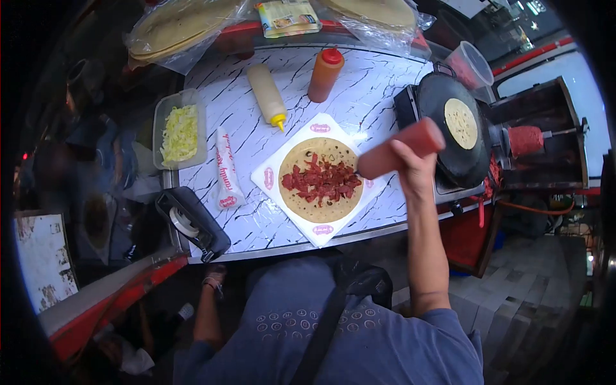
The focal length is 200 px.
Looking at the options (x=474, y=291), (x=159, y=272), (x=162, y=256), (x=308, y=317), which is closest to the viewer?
(x=308, y=317)

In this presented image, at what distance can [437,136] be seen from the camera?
0.257 meters

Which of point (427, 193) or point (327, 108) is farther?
point (327, 108)

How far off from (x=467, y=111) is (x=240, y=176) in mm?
693

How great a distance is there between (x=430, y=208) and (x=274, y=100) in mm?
423

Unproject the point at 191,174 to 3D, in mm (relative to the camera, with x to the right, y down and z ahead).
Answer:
(-331, -68, 448)

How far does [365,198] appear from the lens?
1.717 feet

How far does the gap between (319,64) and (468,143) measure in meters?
0.461

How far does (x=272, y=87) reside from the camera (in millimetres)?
433

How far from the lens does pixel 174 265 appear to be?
1.214ft

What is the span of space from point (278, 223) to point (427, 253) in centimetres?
35.4

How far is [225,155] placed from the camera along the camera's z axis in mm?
434

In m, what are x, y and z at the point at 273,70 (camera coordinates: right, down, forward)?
(-0.123, -0.377, 0.476)

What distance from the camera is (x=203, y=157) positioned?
452mm

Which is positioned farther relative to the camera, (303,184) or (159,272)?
(303,184)

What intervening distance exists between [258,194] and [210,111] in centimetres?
27.9

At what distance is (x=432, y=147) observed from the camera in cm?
26.9

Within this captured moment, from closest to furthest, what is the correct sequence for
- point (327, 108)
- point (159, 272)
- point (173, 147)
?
1. point (159, 272)
2. point (173, 147)
3. point (327, 108)

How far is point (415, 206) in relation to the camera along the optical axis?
1.111 feet

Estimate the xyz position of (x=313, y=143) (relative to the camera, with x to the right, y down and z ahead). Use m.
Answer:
(-0.004, -0.146, 0.495)

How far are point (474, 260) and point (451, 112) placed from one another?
30.98 inches

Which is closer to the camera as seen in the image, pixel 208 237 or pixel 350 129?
pixel 208 237

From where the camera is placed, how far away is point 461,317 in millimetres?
1163
